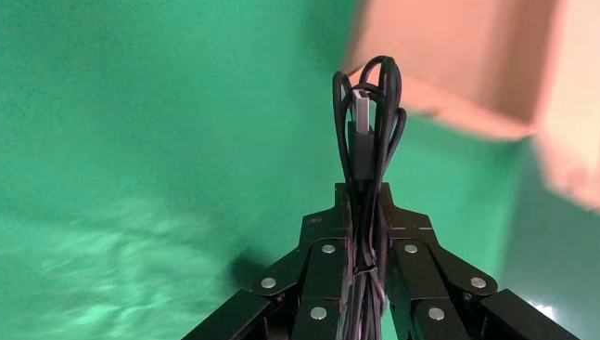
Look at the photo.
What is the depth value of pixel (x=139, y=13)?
323 mm
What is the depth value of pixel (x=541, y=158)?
412 mm
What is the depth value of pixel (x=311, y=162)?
355 mm
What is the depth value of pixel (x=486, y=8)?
396 mm
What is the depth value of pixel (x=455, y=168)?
388 mm
